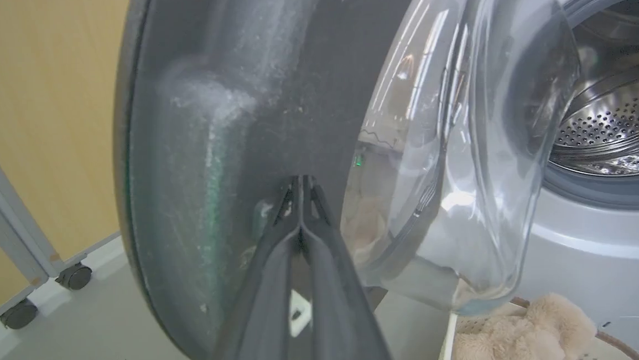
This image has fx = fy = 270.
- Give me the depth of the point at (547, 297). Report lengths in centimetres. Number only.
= 45.0
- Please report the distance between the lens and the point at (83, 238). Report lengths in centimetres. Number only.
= 75.1
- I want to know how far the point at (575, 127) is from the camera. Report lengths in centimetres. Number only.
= 42.4
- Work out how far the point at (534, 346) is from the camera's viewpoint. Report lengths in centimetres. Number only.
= 40.9
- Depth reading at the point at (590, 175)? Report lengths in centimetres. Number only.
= 43.9
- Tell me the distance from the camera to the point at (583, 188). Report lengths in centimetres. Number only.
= 43.8
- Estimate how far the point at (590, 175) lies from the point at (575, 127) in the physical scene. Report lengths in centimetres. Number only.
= 8.6
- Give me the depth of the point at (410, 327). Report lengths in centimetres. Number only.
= 59.4
